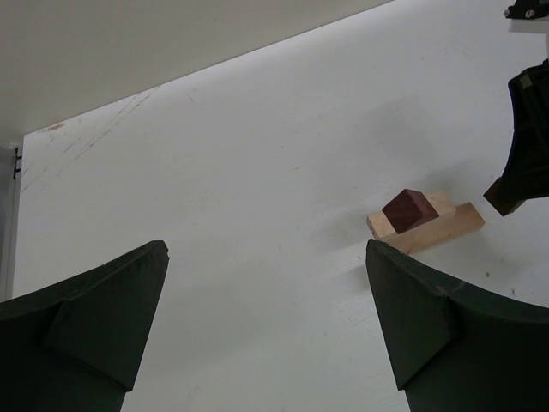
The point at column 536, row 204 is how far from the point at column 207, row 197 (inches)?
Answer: about 15.5 inches
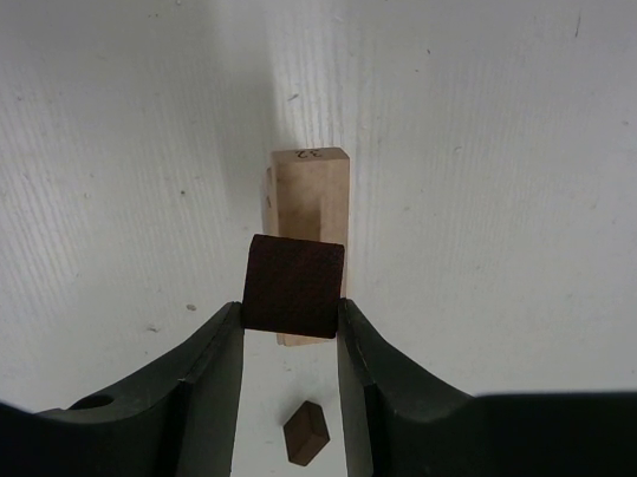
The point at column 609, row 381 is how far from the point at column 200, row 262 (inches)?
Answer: about 13.3 inches
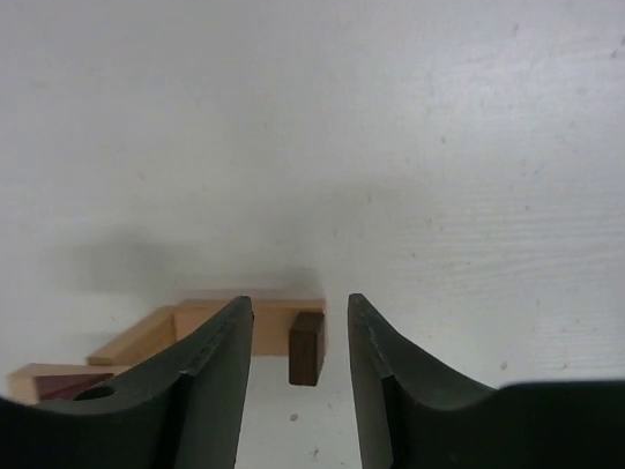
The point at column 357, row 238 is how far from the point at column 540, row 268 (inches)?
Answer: about 3.9 inches
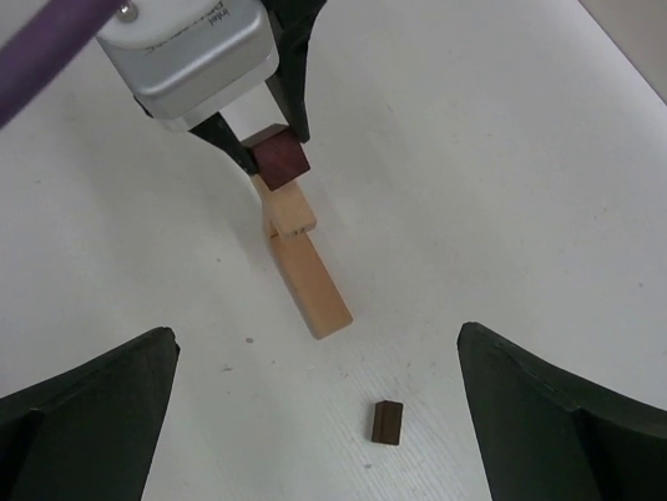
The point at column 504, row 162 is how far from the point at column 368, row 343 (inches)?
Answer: about 8.6 inches
